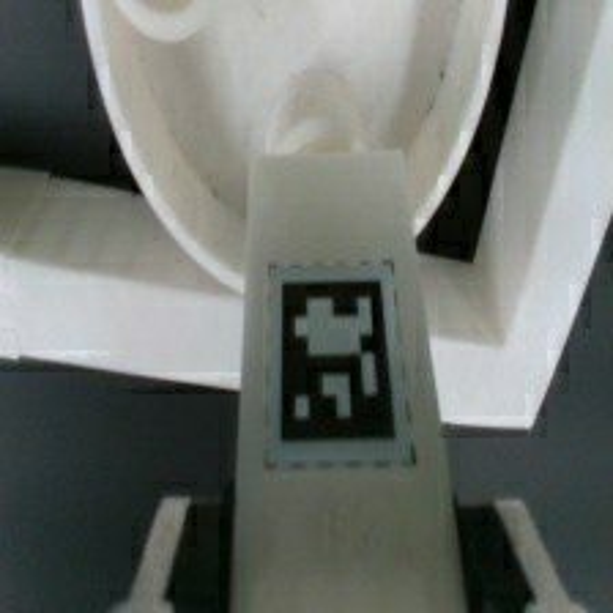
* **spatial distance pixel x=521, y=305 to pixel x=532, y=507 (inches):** 4
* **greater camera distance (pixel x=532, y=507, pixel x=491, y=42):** pixel x=532, y=507
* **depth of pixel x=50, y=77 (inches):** 5
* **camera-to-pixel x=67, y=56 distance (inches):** 5
